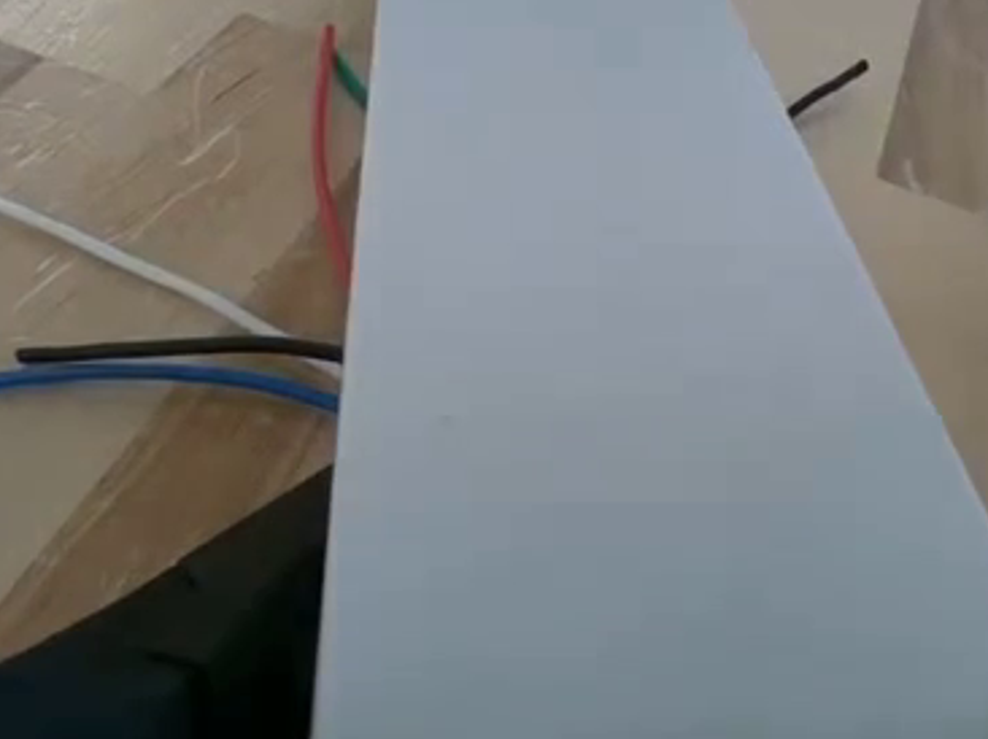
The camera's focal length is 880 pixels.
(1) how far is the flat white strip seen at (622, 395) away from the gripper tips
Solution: 3.4 cm
